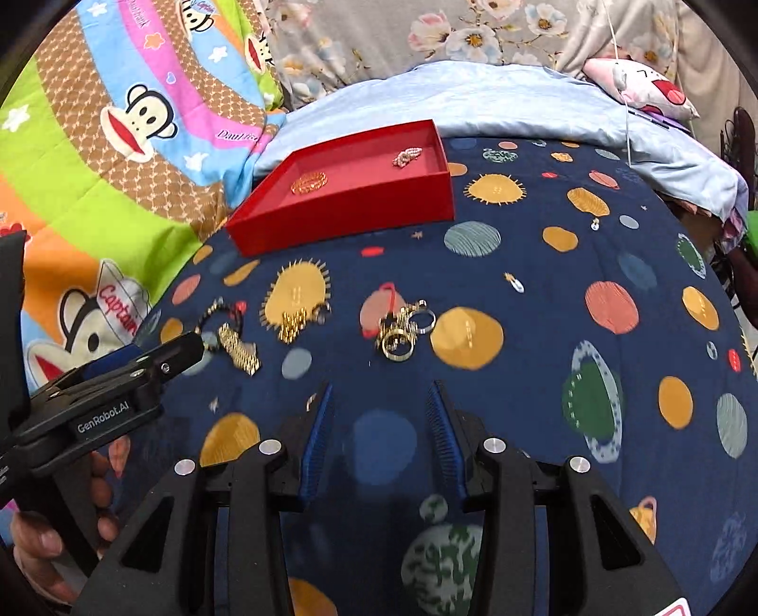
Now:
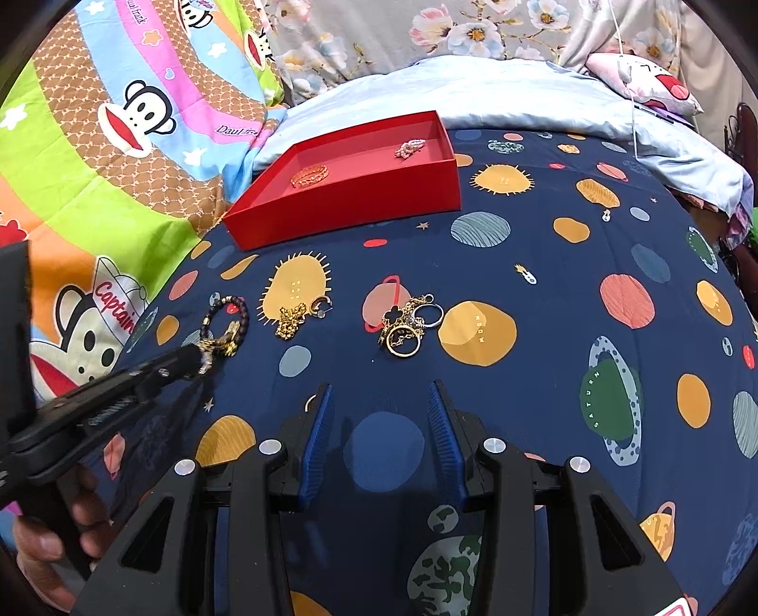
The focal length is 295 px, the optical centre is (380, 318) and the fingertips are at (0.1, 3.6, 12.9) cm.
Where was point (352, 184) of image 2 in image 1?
[350, 194]
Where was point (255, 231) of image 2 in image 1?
[257, 237]
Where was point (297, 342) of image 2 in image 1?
[298, 346]
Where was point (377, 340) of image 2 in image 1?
[373, 344]
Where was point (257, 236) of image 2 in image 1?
[259, 242]
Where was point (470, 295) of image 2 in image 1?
[461, 301]
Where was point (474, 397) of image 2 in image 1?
[464, 398]
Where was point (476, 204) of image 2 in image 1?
[469, 214]
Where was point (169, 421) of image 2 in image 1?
[174, 421]
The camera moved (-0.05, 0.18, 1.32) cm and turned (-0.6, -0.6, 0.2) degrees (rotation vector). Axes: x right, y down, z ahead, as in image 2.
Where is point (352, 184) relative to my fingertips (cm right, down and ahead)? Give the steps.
In image 1: (350, 194)
Lens distortion: small
Without the rotation = (350, 194) rotated by (0.6, 0.6, -0.2) degrees = (353, 191)
Shift in y = 191 - 184 = 7 px, too small to triangulate
Depth by eye ≈ 23.1 cm
Right of the camera ≈ -2.4 cm
Down from the camera ≈ -11.4 cm
From the fingertips = (right, down, depth) - fingertips = (-2.4, -11.4, 23.1) - (0.1, 3.6, 12.9) = (-2.5, -15.0, 10.2) cm
Would the fingertips close on that exact spot? no
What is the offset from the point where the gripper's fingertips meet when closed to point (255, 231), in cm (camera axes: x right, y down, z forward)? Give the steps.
In image 1: (257, 237)
Lens distortion: small
Without the rotation = (257, 237) rotated by (0.6, 0.6, -0.2) degrees = (260, 234)
Shift in x = 260 - 255 = 5 px, too small to triangulate
Depth by eye ≈ 27.7 cm
Right of the camera ≈ -13.0 cm
Down from the camera ≈ -9.2 cm
From the fingertips = (right, down, depth) - fingertips = (-13.0, -9.2, 27.7) - (0.1, 3.6, 12.9) = (-13.1, -12.8, 14.8) cm
Would the fingertips close on that exact spot? no
